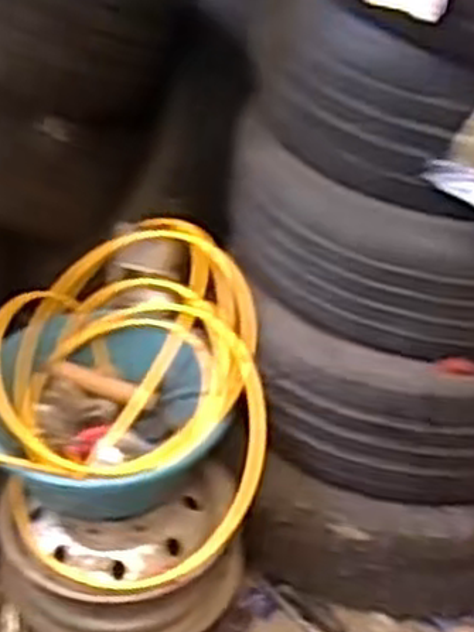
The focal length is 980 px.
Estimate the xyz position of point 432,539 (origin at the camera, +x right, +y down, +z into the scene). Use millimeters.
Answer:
(306, 353, 1556)

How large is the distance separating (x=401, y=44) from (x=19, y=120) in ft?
1.951

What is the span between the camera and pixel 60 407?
1.606 metres

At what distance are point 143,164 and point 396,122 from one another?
59.5 centimetres

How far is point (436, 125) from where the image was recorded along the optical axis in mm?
1221

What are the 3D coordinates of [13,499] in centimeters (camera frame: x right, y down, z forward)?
(-35.7, 29.3, 152.3)

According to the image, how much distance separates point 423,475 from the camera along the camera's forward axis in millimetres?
1519

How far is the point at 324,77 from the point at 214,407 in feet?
1.616

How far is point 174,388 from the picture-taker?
5.210 feet

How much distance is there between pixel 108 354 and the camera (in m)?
1.665

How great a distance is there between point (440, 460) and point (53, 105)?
0.787 metres

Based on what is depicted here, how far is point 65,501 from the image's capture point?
1.524 m

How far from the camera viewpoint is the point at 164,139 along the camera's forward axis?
1724 mm

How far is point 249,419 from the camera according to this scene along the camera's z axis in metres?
1.427

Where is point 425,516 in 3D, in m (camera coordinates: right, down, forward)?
(0.293, 0.315, 1.549)

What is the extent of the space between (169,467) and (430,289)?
458 millimetres

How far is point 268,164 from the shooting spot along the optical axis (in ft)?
4.526
